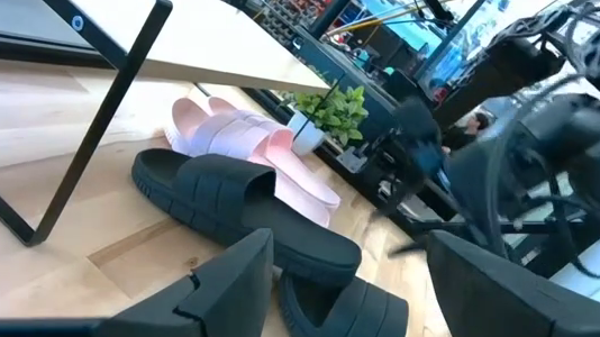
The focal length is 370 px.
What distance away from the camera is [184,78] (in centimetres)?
24.9

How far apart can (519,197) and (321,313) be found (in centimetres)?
19.7

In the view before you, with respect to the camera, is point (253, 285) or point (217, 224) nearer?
point (253, 285)

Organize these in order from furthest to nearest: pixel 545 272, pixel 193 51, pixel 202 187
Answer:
1. pixel 545 272
2. pixel 202 187
3. pixel 193 51

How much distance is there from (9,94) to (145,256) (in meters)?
0.210

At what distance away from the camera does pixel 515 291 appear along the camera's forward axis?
65 millimetres

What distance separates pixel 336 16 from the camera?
44.39 inches

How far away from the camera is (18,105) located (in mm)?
352

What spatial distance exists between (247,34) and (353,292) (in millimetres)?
332

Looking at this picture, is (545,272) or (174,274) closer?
(174,274)

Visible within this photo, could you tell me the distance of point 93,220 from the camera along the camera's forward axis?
0.299m

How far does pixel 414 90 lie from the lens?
116.1 centimetres

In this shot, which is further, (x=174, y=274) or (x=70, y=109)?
(x=70, y=109)

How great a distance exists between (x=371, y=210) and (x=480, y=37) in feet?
2.517

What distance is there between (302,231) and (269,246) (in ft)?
0.849

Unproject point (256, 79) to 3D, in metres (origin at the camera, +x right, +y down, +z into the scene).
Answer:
(-0.039, -0.081, 0.334)

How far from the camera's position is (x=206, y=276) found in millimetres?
74

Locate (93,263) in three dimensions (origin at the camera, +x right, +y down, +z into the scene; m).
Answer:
(-0.150, 0.069, 0.270)

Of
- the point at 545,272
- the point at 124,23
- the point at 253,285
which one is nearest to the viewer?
the point at 253,285

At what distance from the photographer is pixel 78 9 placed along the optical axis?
0.201 metres

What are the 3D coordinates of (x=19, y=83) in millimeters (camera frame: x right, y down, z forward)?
(-278, -84, 376)

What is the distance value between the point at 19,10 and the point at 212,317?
537 mm

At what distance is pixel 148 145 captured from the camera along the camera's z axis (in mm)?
425
